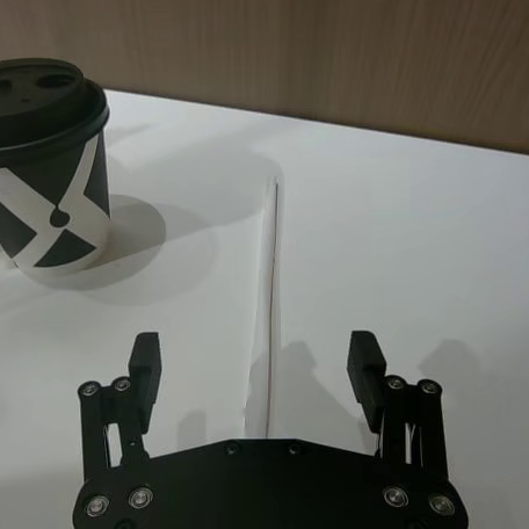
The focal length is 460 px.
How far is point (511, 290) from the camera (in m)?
0.270
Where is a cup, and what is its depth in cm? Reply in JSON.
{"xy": [28, 164], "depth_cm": 21.1}
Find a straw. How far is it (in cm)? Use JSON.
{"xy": [273, 274], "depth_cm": 27.9}
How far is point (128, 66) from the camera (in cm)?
45.1
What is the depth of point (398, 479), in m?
0.104
